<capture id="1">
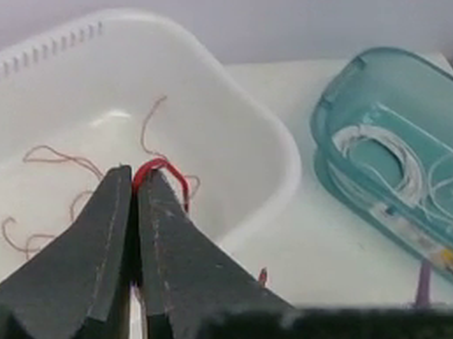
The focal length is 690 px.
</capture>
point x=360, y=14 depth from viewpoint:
94.6 cm.
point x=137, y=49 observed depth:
76.3 cm.
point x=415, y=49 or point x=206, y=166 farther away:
Point x=415, y=49.
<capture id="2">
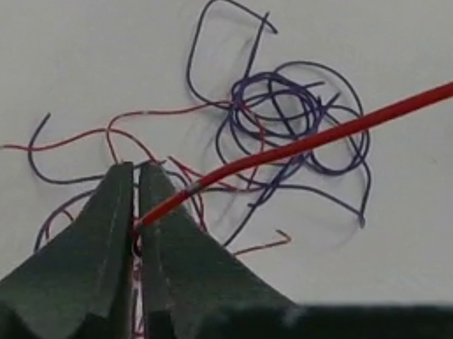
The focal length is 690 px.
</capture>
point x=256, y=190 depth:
36.5 cm.
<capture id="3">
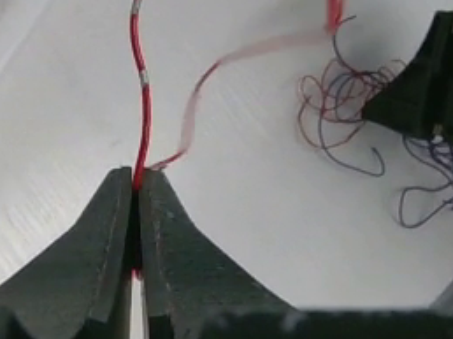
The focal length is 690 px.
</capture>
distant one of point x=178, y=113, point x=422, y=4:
Point x=422, y=4.
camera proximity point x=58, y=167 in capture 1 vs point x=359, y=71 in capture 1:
Point x=58, y=167 in capture 1.
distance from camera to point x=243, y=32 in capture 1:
89.3 cm.
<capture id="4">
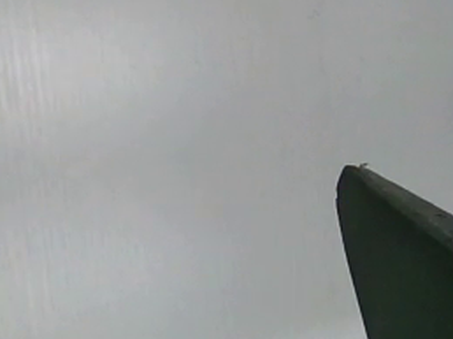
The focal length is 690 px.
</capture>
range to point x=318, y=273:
47.0 cm.
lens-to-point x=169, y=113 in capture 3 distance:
53.4 cm.
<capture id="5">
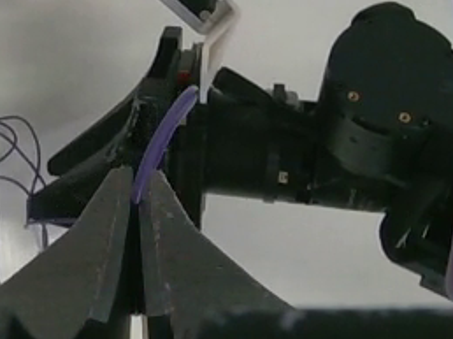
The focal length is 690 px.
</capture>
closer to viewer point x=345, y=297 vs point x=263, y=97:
Point x=263, y=97.
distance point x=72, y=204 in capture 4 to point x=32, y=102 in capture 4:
6.0 cm.
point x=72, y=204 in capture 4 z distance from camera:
37.2 cm.
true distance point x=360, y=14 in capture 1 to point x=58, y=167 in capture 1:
46.2 cm.
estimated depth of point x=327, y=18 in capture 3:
62.8 cm.
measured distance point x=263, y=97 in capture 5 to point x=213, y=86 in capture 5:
2.7 cm.
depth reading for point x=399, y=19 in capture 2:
43.7 cm.
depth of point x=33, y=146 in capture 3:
47.7 cm.
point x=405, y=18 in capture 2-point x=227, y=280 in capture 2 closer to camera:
Point x=227, y=280 in capture 2.
